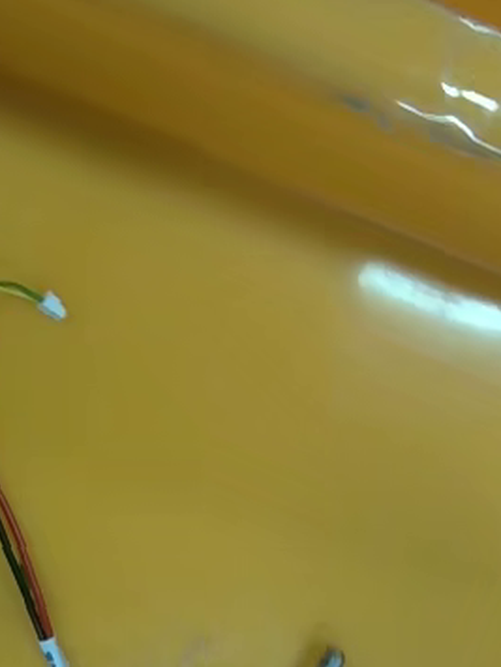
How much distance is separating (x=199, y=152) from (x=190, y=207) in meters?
0.012

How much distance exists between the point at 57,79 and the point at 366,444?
112 millimetres

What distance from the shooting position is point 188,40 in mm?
167

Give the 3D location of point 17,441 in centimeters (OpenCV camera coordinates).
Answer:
(-5.5, 2.5, 16.9)

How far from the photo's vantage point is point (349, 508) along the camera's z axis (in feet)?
0.625

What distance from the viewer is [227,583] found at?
186mm

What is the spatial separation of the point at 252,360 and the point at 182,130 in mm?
54

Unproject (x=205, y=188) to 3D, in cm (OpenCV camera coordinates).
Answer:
(-1.0, -3.2, 17.1)

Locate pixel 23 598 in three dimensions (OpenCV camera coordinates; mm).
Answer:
(-56, 66, 174)

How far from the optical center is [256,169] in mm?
173

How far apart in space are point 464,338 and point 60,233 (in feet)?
0.331

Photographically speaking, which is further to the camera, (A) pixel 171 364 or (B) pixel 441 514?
(B) pixel 441 514

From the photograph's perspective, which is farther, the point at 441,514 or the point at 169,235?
the point at 441,514

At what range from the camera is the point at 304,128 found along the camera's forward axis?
0.175m

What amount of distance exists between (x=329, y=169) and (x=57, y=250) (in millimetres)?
64

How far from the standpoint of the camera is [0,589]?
0.172m

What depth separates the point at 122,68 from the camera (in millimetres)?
164

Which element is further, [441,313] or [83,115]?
[441,313]

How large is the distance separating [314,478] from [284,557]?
2.2 centimetres

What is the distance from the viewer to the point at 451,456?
0.640 feet

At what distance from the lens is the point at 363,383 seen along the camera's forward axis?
18.7 cm
